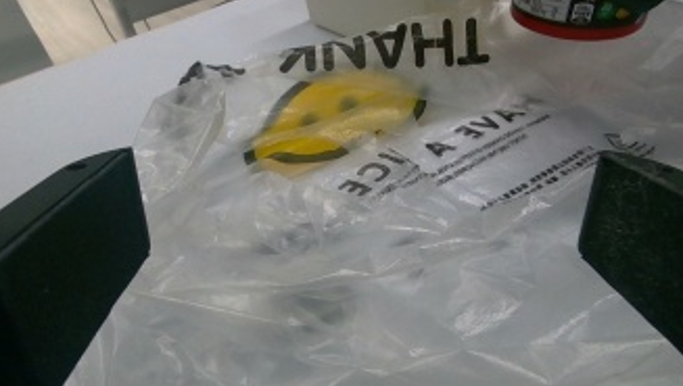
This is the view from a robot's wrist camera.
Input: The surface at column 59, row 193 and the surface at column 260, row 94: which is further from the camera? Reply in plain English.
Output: Between the surface at column 59, row 193 and the surface at column 260, row 94, the more distant from the lens is the surface at column 260, row 94.
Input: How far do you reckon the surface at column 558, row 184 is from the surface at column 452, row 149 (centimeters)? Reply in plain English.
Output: The segment joining the surface at column 558, row 184 and the surface at column 452, row 149 has a length of 5.6 cm.
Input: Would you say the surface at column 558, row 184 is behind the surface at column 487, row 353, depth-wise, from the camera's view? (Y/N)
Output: Y
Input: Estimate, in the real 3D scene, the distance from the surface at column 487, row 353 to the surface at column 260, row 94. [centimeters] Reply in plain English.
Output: The vector from the surface at column 487, row 353 to the surface at column 260, row 94 has a length of 17.7 cm.
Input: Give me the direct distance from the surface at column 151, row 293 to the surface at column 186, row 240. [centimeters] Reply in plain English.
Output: A straight line from the surface at column 151, row 293 to the surface at column 186, row 240 would be 2.9 cm long.
